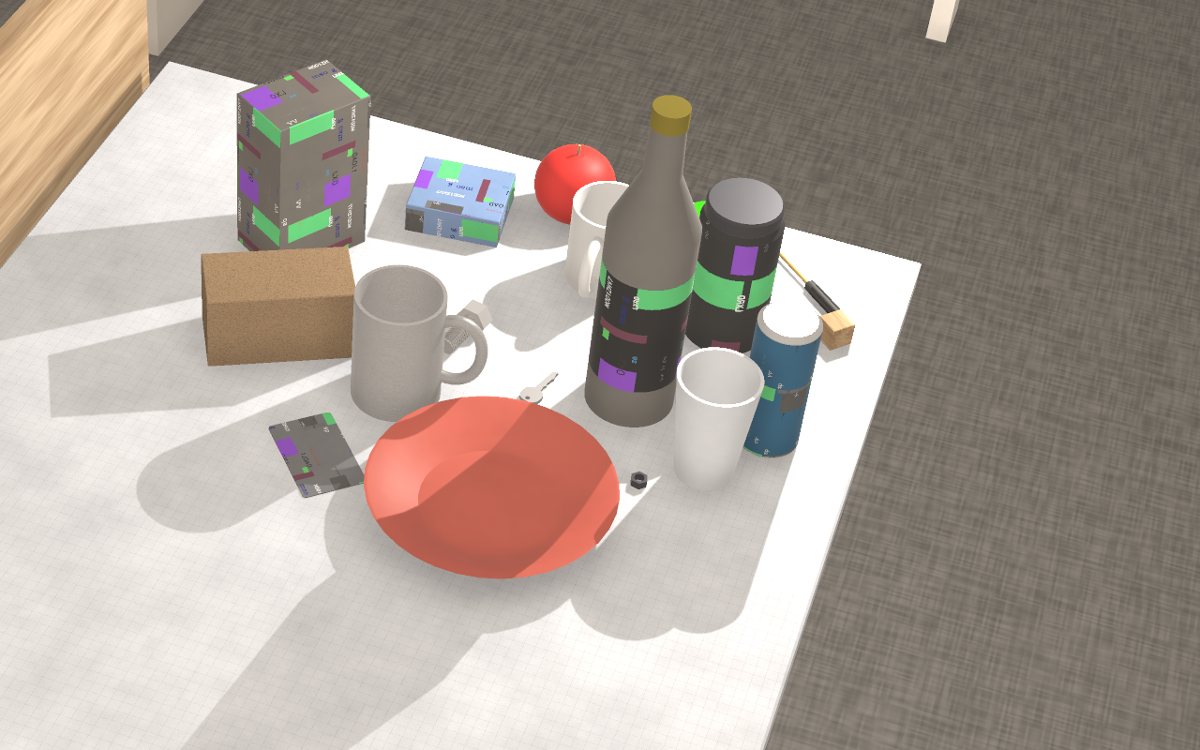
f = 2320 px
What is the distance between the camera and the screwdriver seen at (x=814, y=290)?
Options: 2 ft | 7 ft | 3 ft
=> 7 ft
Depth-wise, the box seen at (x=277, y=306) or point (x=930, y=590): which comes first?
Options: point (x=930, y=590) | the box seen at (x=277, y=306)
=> the box seen at (x=277, y=306)
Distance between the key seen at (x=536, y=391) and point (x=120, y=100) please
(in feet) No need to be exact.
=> 2 ft
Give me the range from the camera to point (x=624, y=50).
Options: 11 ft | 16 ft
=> 11 ft
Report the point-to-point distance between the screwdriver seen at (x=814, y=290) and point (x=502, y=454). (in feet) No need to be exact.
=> 1 ft
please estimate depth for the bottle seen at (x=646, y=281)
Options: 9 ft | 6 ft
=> 6 ft
